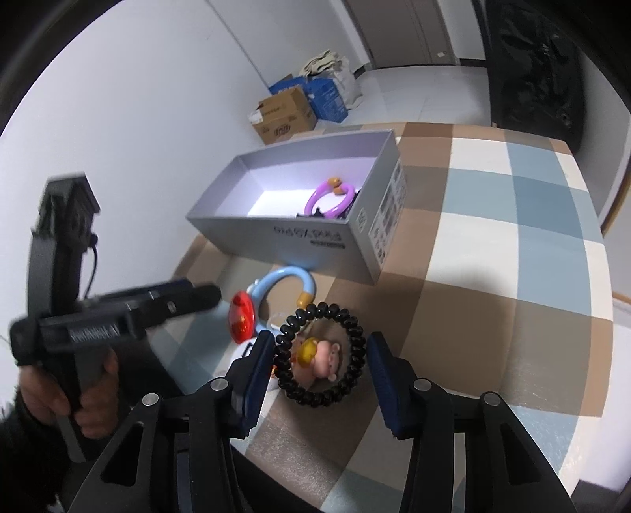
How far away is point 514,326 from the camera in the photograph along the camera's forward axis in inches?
4.18

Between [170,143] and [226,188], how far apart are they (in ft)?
2.834

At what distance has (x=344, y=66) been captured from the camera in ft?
3.569

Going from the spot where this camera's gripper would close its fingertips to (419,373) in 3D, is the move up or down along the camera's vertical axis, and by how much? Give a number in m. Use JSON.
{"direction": "down", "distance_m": 0.019}

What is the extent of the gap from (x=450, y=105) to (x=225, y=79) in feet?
3.906

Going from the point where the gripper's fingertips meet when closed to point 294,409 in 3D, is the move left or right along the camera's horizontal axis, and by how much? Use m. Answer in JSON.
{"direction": "left", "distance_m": 0.019}

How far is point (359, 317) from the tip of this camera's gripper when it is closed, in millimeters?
35

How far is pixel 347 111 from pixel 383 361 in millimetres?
1617

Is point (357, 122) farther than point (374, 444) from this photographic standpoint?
Yes

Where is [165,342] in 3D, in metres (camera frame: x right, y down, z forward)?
(-0.172, 0.075, 0.220)

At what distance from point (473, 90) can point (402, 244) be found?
1.678 meters

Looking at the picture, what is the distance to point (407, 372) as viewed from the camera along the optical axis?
3.29 inches

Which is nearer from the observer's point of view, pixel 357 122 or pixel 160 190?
pixel 160 190

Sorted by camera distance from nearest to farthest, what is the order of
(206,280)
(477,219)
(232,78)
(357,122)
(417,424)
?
(417,424) → (477,219) → (206,280) → (232,78) → (357,122)

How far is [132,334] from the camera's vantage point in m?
0.092

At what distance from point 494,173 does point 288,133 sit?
1.080 meters

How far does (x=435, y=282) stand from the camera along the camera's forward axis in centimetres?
14.4

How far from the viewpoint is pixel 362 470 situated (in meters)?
0.100

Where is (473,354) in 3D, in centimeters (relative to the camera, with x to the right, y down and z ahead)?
(8.4, 4.5, 11.1)

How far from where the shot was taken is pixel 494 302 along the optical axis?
4.71 inches

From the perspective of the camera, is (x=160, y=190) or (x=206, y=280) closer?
(x=206, y=280)

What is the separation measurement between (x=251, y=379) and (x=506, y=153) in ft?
0.917

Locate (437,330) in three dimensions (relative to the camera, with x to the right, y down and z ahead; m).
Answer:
(0.067, 0.033, 0.129)

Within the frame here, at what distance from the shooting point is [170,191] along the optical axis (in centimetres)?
83.4

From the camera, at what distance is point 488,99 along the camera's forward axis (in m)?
0.894

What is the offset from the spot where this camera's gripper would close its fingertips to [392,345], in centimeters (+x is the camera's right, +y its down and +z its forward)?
(4.1, 0.6, 0.6)

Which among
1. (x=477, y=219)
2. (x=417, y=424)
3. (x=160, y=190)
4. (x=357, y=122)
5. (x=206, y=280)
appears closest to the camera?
(x=417, y=424)
